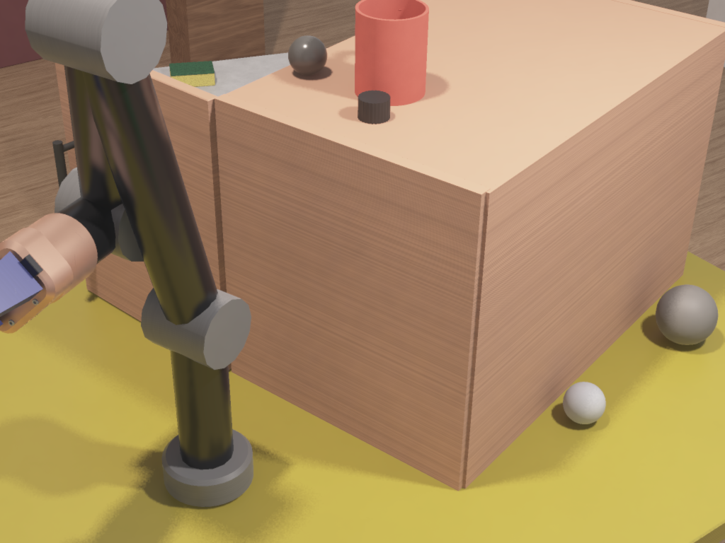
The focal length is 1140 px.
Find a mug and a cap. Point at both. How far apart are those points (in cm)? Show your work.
Mug: at (391, 49), depth ≈ 106.8 cm
Cap: at (374, 107), depth ≈ 105.5 cm
Gap in the image plane ≈ 5.9 cm
Depth gap = 106.8 − 105.5 = 1.3 cm
Straight-line distance = √(gap in the image plane² + depth gap²) = √(5.9² + 1.3²) = 6.0 cm
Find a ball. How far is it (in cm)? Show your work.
Pixel: (584, 403)
Opposite edges: (569, 387), (599, 417)
Size in the image = √((599 − 569)² + (417 − 387)²) = 42 px
Physical size ≈ 4.4 cm
Depth = focal length × physical size / size in the image = 1140 × 4.4 / 42 = 119.4 cm
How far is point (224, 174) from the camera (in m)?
1.149
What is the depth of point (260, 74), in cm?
259.2
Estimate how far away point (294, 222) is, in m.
1.113
